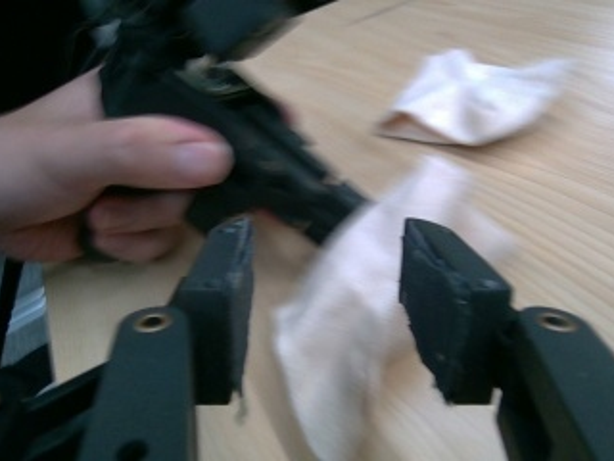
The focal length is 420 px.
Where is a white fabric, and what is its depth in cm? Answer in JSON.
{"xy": [469, 100], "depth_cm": 24.2}
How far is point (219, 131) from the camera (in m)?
0.15
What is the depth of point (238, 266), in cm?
8.1
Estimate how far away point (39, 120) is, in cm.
17.3
